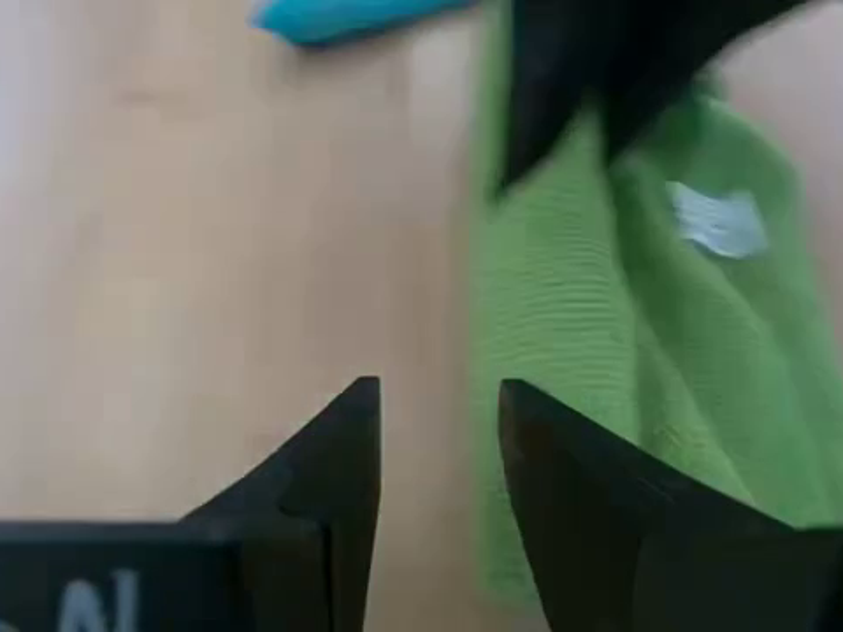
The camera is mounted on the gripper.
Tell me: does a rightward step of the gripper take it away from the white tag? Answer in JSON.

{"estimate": false}

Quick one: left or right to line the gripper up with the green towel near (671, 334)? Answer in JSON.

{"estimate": "right"}

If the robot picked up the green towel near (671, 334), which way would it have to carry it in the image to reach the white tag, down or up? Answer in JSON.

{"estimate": "up"}

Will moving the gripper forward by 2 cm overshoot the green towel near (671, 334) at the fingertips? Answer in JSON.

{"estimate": false}

